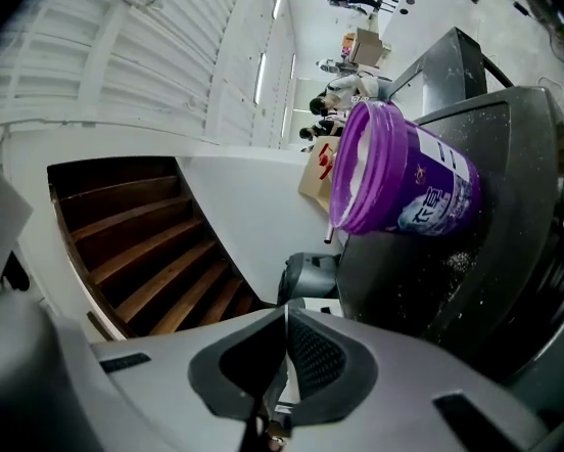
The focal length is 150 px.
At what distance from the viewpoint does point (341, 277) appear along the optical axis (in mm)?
576

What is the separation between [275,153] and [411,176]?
6.083 feet

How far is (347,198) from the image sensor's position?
24.4 cm

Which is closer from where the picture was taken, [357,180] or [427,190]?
[427,190]

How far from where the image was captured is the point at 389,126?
0.10 metres

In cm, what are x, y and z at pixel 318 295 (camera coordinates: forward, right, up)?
(107.8, 27.2, -51.9)

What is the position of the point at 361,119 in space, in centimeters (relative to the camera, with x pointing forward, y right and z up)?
(17.3, 10.5, 14.6)

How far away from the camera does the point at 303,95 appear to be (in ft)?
16.85

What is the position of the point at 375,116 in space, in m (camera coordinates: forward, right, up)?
(0.109, 0.082, 0.099)

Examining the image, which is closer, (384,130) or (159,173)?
(384,130)

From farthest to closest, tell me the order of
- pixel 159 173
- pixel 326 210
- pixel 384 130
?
1. pixel 159 173
2. pixel 326 210
3. pixel 384 130

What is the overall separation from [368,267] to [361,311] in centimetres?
12.2

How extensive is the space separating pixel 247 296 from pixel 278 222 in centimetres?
102.7

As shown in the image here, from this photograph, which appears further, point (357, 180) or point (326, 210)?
point (326, 210)

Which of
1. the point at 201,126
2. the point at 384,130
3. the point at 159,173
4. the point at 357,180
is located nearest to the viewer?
the point at 384,130

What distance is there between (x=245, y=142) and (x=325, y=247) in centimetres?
311.3

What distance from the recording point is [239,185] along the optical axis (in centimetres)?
153.6

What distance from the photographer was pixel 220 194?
157.7cm

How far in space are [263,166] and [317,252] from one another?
1061mm

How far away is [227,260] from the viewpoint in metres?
1.72

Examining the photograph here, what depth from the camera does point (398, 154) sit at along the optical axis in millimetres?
103

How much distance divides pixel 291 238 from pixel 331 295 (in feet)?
2.42

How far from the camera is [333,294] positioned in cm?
105.7
